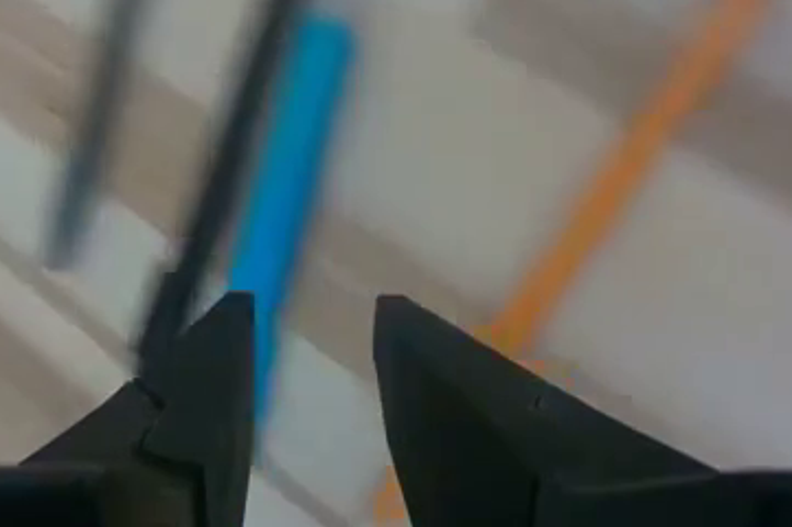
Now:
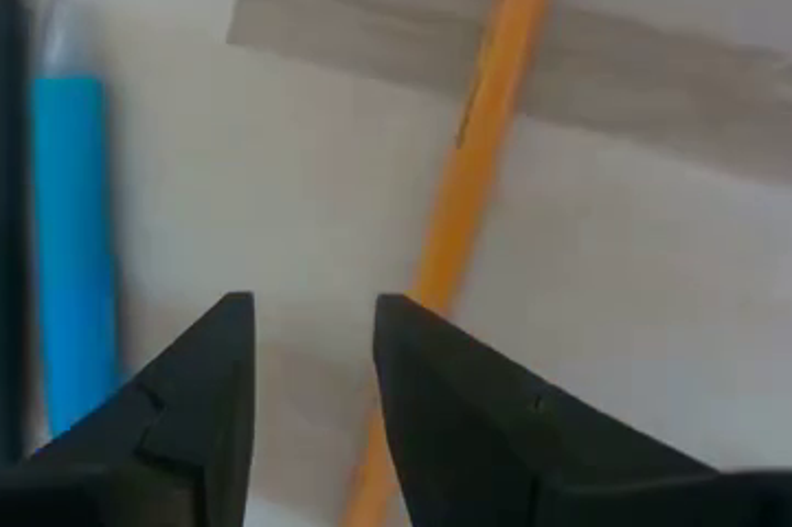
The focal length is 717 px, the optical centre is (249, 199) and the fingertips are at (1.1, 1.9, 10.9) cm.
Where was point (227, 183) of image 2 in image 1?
[424, 136]
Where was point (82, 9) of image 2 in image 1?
out of view
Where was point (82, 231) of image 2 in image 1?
[304, 138]
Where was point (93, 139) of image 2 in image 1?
[334, 73]
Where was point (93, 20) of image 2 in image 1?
out of view
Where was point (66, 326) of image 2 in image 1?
[270, 205]
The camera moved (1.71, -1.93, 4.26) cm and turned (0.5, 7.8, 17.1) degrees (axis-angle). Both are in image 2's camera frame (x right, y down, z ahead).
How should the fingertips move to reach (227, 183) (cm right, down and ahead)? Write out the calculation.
Same point in image 1: (424, 136)
Lens distortion: small
With the camera's turn undone = (424, 136) rotated by (-0.5, -7.8, -17.1) degrees = (300, 110)
Parallax in x = 300 - 227 = 73 px
Pixels from centre = 300 - 249 = 51 px
Depth = (focal length * move right - pixels from centre * move ahead) / parallax = (717 * 1.71 - 51 * 4.26) / 73 = (1226.07 - 217.26) / 73 = 1008.81 / 73 = 13.8 cm
Right of the camera = (x - centre x) * depth / focal length = (227 - 249) * 13.8 / 717 = -0.4 cm
Down from the camera = (y - centre y) * depth / focal length = (183 - 199) * 13.8 / 717 = -0.3 cm
From the fingertips = (right, down, depth) - fingertips = (-0.4, -0.3, 13.8) - (1.1, 1.9, 10.9) = (-1.5, -2.2, 2.9) cm
Between the fingers? no
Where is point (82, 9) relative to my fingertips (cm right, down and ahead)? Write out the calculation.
Same point in image 1: out of view, so can't triangulate
Depth: about 13.7 cm
Right of the camera = (x - centre x) * depth / focal length = (82 - 249) * 13.7 / 717 = -3.2 cm
Down from the camera = (y - centre y) * depth / focal length = (9 - 199) * 13.7 / 717 = -3.6 cm
From the fingertips = (right, down, depth) - fingertips = (-3.2, -3.6, 13.7) - (1.1, 1.9, 10.9) = (-4.3, -5.5, 2.8) cm
Between the fingers? no
